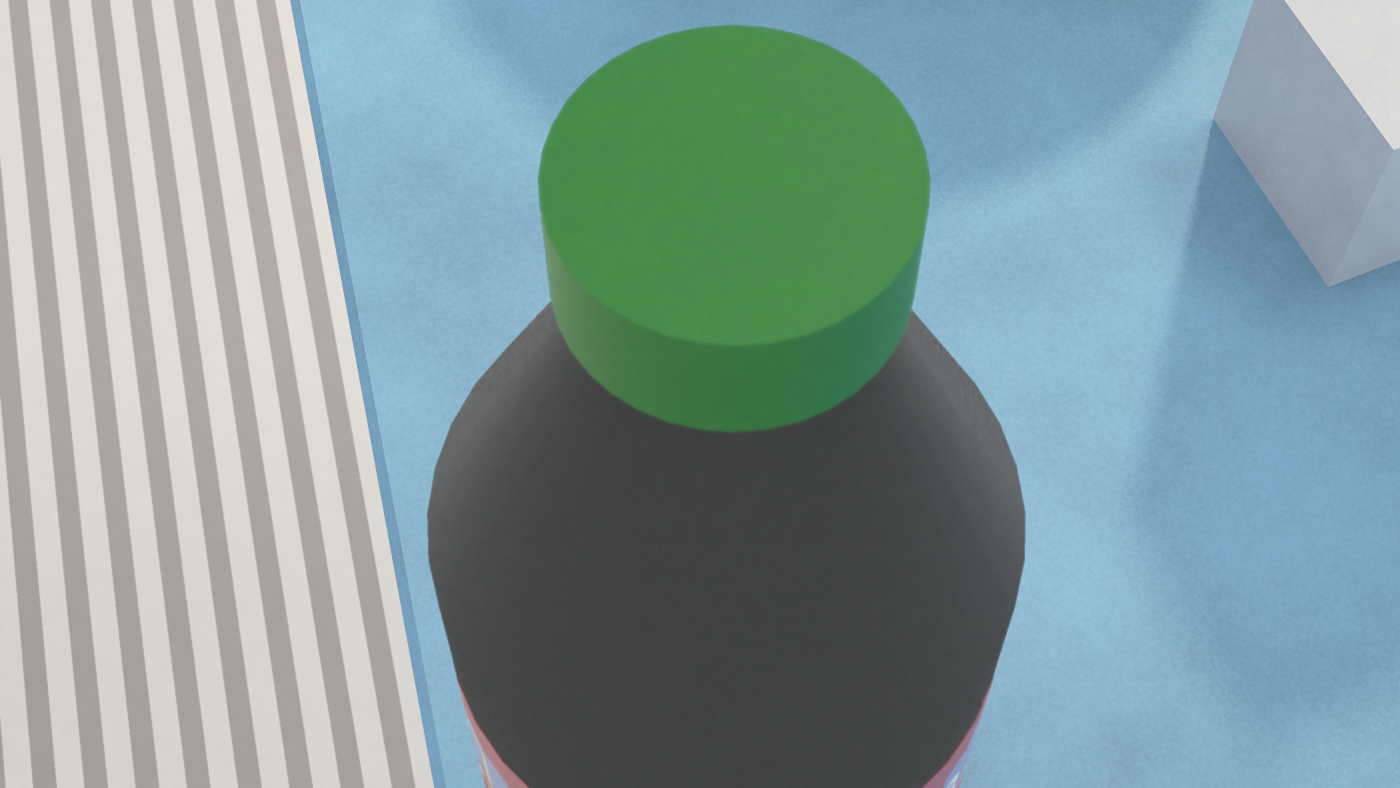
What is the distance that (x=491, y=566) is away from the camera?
0.639 feet

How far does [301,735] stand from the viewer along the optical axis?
1060mm

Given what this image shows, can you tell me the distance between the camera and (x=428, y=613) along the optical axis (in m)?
0.35

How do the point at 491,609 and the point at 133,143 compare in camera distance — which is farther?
the point at 133,143

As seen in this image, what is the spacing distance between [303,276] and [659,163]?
1.06 meters

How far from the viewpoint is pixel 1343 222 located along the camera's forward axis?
0.37m

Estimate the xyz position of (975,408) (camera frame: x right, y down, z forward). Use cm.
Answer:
(2.7, 0.1, 20.3)

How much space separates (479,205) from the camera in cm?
38.8

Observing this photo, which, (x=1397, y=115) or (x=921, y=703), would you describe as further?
(x=1397, y=115)

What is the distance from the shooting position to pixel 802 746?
19.2 centimetres

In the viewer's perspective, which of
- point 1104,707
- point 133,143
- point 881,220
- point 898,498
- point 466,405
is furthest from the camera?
point 133,143

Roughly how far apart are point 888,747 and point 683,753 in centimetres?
2.0

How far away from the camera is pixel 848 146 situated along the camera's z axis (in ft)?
0.53

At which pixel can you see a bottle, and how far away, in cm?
(727, 450), 17.1 cm

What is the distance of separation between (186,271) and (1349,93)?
93.9 cm

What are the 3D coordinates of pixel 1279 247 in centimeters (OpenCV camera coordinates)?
(10.5, -2.7, 38.3)

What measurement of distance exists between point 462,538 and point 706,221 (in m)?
0.05

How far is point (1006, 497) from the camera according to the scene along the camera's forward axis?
8.06 inches
